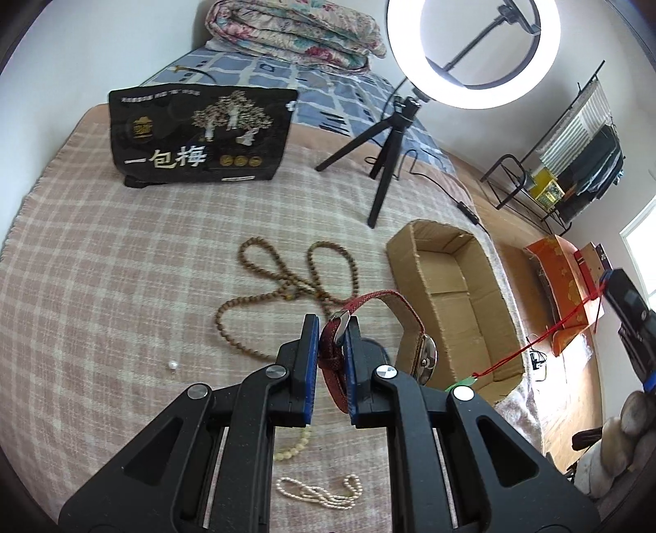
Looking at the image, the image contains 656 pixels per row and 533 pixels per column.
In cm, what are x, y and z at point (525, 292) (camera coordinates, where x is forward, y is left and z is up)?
(117.3, -117.8, -20.1)

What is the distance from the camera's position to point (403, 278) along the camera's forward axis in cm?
31.8

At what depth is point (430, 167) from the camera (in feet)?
2.005

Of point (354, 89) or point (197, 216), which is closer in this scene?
point (197, 216)

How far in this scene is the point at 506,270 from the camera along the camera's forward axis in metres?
1.183

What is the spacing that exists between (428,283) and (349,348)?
0.303 metres

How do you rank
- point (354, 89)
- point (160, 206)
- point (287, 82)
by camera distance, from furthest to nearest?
point (354, 89), point (287, 82), point (160, 206)

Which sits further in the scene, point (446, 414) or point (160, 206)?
point (160, 206)

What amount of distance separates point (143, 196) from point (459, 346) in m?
0.491

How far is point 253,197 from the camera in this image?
0.332m

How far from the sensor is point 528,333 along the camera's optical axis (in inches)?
39.06

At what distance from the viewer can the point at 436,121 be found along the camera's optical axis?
1578mm

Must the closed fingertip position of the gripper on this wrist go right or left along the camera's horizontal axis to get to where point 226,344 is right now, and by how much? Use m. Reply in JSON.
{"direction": "left", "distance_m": 0.099}

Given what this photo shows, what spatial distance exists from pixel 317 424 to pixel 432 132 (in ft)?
6.590

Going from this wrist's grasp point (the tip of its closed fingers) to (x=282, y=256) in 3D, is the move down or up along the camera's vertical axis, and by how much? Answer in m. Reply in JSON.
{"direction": "up", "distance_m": 0.037}

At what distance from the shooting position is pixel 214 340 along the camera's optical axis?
21.9 cm

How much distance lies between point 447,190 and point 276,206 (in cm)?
45.8

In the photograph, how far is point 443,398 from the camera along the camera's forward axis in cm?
6.6

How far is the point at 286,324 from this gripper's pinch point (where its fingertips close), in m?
0.137

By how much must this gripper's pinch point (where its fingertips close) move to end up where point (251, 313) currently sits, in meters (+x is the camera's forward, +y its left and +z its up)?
(0.119, 0.079, -0.021)

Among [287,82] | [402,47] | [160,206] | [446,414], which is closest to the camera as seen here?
[446,414]

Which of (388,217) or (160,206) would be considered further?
(388,217)

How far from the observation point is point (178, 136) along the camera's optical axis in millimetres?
239

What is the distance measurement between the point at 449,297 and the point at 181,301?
1.211 feet

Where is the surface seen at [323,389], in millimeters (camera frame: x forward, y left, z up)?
(232, 5, -132)

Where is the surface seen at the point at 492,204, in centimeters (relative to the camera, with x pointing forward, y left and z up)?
(161.5, -125.7, 41.6)

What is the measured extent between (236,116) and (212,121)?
3.0 centimetres
